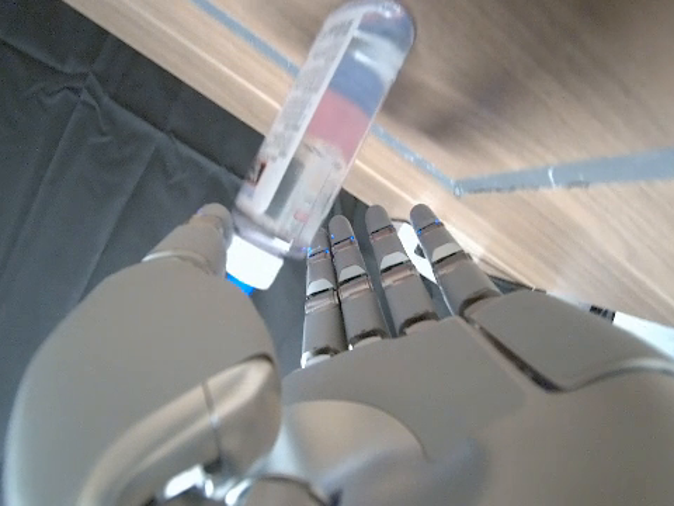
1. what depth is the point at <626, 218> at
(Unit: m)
0.168
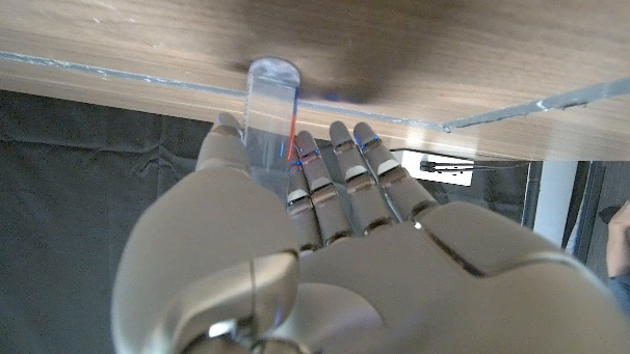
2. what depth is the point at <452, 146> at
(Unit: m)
0.328
